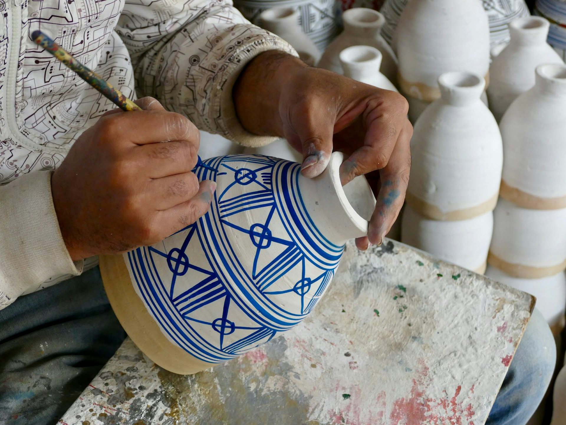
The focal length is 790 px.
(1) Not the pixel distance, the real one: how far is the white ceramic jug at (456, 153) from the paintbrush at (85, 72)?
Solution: about 47.2 cm
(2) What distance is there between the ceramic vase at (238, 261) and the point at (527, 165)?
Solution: about 43.6 cm
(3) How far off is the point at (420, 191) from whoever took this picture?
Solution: about 91.3 cm
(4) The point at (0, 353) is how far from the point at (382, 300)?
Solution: about 35.6 cm
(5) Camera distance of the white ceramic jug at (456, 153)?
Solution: about 86.8 cm
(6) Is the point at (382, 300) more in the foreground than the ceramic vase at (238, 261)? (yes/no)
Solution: no
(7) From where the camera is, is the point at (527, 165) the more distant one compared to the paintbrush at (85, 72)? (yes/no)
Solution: yes
